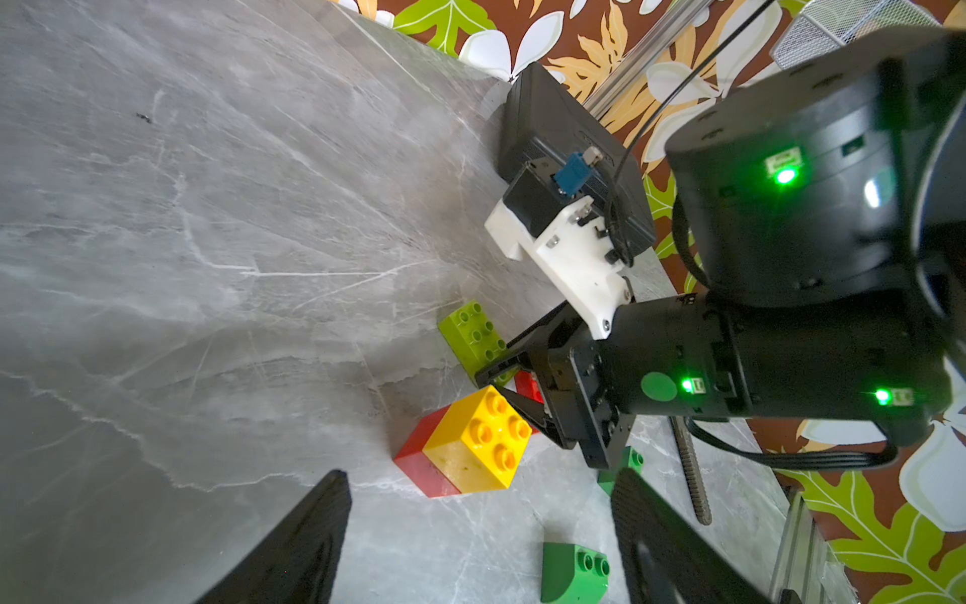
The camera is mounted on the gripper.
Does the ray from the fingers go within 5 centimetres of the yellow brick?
yes
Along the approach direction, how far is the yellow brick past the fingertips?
about 4.4 centimetres
